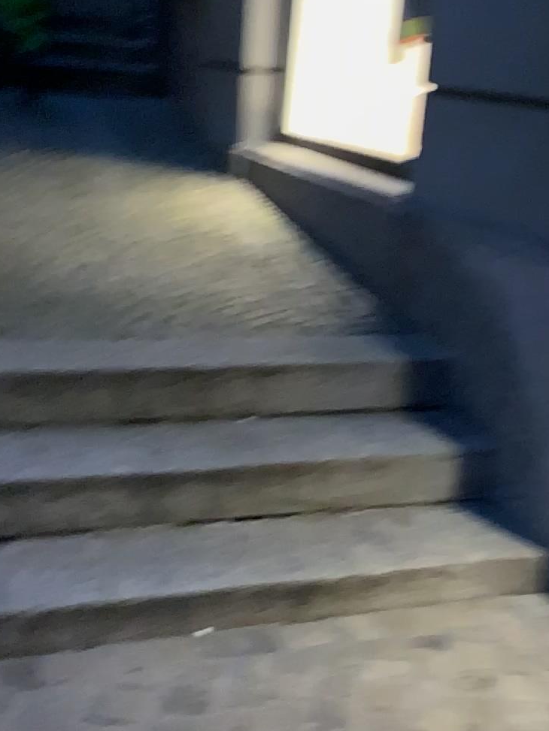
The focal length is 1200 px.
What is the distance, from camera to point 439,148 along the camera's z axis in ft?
9.33

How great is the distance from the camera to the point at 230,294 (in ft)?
12.4

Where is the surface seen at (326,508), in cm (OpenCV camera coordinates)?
(13, 34, 286)

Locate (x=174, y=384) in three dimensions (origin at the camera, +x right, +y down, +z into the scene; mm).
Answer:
(-251, 49, 3024)

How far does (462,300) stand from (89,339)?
3.06 ft

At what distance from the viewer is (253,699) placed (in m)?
2.27

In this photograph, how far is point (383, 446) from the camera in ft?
9.36

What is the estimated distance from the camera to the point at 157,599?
2.52 m

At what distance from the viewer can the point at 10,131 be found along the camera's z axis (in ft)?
13.3

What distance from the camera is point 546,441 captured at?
9.17 ft

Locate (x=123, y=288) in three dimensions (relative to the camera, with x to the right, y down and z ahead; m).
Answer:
(-0.47, -0.24, 3.79)

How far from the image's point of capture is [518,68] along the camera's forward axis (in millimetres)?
2734

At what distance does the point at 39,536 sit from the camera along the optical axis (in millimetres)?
2633
